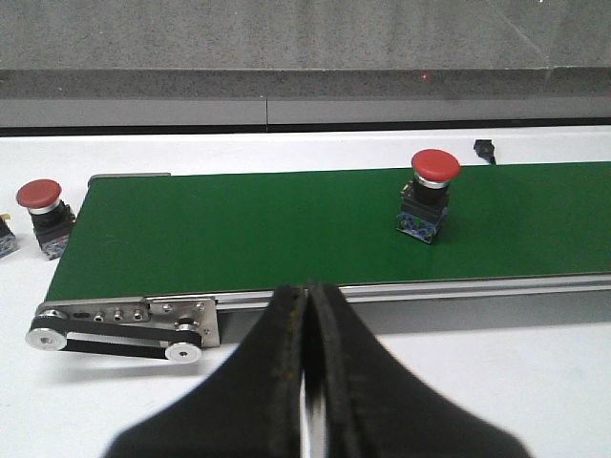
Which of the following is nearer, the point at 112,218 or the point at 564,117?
the point at 112,218

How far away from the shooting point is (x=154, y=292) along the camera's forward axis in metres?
0.36

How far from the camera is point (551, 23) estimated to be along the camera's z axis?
73.0cm

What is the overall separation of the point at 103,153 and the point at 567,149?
0.61 m

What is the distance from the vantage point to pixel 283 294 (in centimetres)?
10.9

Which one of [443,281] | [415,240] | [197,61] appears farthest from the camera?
[197,61]

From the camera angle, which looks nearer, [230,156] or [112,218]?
[112,218]

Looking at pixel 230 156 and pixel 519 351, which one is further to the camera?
pixel 230 156

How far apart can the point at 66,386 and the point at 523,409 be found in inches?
14.32

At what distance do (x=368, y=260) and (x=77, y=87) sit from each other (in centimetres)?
44.0

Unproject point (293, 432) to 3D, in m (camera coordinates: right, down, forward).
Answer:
(-0.002, 0.030, 0.063)

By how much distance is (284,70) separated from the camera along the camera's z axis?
0.59 m

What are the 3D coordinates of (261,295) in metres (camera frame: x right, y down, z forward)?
(-0.036, 0.069, 0.371)

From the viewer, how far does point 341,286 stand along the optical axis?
0.38m

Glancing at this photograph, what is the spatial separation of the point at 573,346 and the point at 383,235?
7.54 inches

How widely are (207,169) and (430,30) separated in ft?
1.28

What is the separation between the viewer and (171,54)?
0.61 metres

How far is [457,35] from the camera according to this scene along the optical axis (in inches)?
26.96

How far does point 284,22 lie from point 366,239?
43.4 cm

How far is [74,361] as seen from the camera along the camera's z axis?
39.4cm

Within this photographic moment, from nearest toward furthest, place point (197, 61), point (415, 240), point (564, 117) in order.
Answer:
point (415, 240) → point (197, 61) → point (564, 117)

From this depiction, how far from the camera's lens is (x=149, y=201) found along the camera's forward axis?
0.44m

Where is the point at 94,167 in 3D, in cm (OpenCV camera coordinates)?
(-26.4, -5.0, 58.5)
